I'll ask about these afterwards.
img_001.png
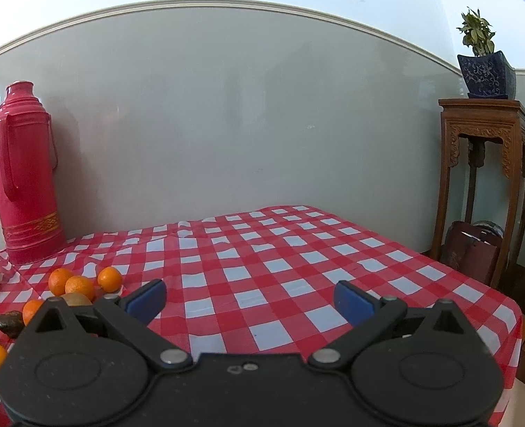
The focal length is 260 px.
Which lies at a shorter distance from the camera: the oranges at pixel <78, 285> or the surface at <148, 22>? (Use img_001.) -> Of the oranges at pixel <78, 285> and the surface at <148, 22>, the camera is closer to the oranges at pixel <78, 285>.
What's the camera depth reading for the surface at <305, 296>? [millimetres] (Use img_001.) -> Along the camera's viewing axis, the surface at <305, 296> is 265 mm out.
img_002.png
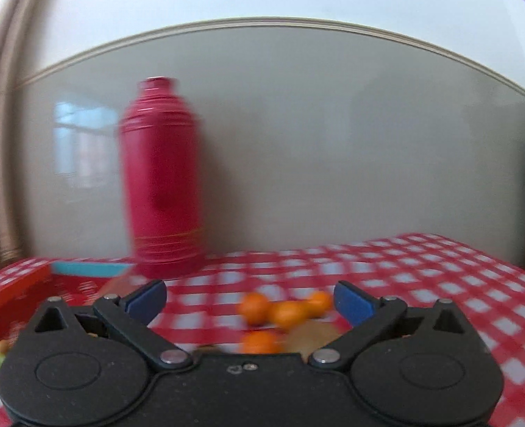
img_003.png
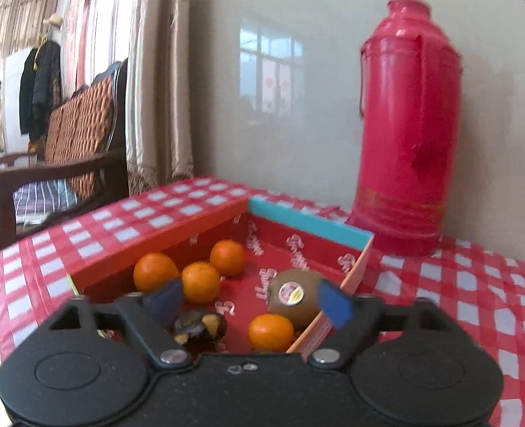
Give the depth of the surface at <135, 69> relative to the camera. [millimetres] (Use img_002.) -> The image puts the surface at <135, 69> at a depth of 499 mm.
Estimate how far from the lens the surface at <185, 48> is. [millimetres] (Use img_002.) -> The camera is separated from the surface at <185, 48> by 501 mm.
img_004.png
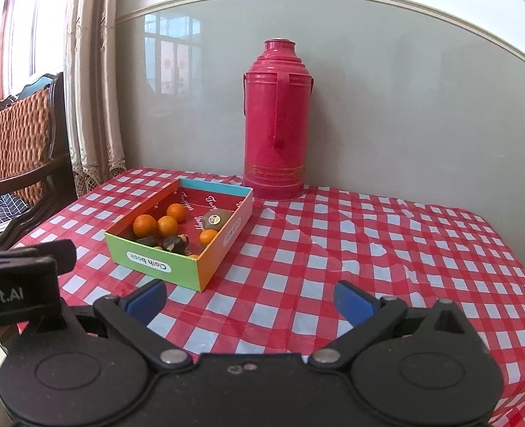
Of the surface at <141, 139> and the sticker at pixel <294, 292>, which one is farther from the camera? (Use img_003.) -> Comparing the surface at <141, 139> and the sticker at pixel <294, 292>, the more distant object is the surface at <141, 139>.
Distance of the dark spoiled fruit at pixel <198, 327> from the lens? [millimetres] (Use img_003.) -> From the lens, the dark spoiled fruit at pixel <198, 327> is about 164 mm away.
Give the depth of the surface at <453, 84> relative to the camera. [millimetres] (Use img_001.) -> From the look of it, the surface at <453, 84> is 803 mm from the camera.
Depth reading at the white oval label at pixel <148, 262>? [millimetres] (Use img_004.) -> The distance between the lens and the white oval label at pixel <148, 262> is 329 mm.
